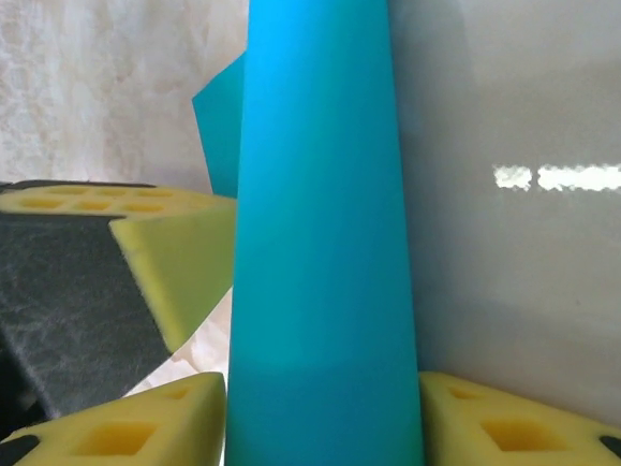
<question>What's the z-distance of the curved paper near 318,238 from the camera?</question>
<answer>0.071 m</answer>
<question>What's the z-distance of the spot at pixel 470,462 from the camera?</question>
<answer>0.062 m</answer>
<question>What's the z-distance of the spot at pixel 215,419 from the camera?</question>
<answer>0.087 m</answer>
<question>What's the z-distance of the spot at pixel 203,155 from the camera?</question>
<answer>0.143 m</answer>
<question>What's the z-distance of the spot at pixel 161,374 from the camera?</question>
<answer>0.205 m</answer>
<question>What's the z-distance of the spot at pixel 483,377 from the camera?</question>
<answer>0.082 m</answer>
